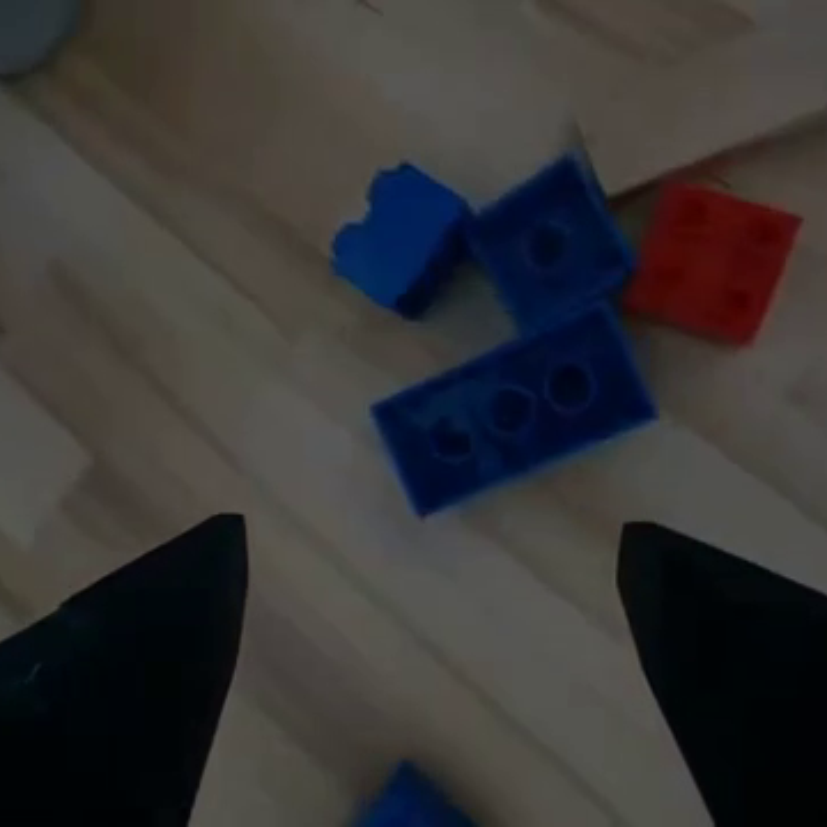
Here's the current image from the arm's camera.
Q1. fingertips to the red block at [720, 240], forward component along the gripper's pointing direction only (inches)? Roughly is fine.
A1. Close to 3 inches.

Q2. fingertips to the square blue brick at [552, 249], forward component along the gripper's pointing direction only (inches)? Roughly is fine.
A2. Close to 3 inches.

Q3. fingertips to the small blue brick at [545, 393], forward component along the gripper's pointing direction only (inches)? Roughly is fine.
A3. Close to 3 inches.

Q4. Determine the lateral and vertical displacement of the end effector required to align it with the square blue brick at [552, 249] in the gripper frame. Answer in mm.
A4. The gripper should go 33 millimeters right and 30 millimeters up.

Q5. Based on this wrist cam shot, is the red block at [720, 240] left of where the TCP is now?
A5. No.

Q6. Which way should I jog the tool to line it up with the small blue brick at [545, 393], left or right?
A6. Should be right.

